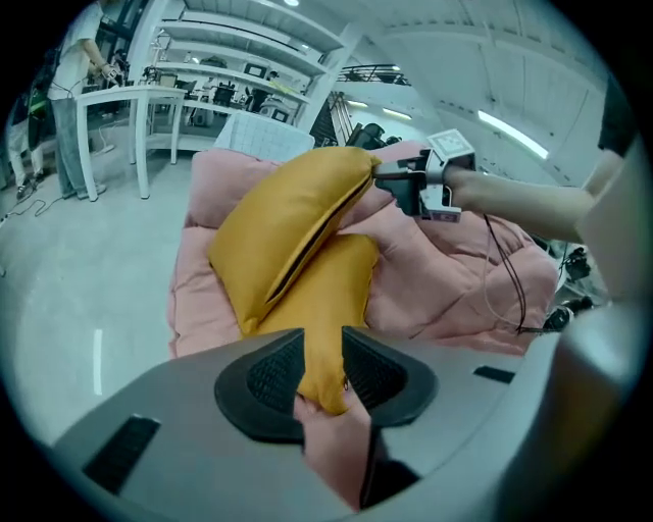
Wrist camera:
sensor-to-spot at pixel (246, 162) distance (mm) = 274
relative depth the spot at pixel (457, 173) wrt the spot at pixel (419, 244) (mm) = -188
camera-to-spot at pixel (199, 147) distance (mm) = 1192
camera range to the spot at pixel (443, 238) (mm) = 346
